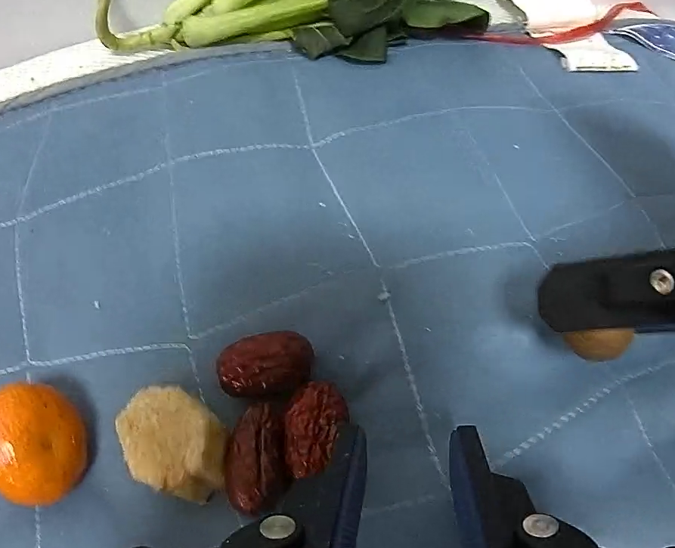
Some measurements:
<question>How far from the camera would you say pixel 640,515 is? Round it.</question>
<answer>approx. 0.11 metres</answer>
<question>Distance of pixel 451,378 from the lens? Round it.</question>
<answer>approx. 0.14 metres</answer>
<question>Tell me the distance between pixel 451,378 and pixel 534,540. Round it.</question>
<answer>approx. 0.07 metres</answer>
